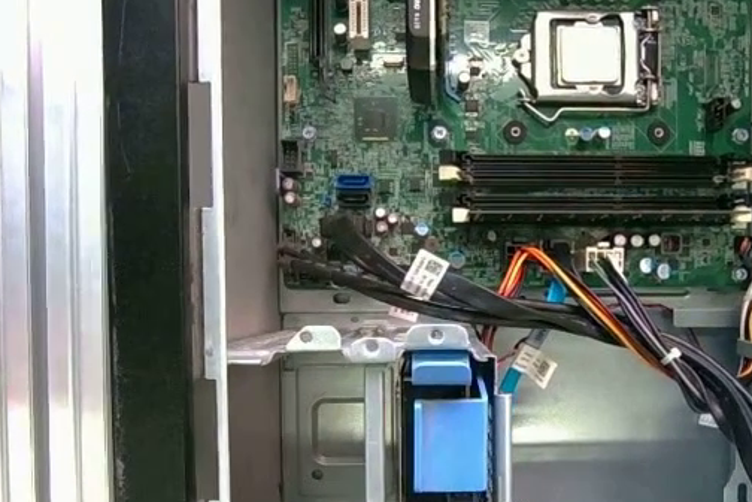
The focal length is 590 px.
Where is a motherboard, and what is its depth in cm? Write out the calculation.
Location: (484, 102)
Opposite edges: (281, 119), (751, 119)
Size in the image = 751 - 281 = 470 px
Real size ≈ 24.5 cm
Depth = focal length · real size / size in the image = 590 · 24.5 / 470 = 30.8 cm
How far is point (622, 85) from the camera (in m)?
0.30
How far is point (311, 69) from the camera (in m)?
0.30
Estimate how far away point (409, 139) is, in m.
0.30
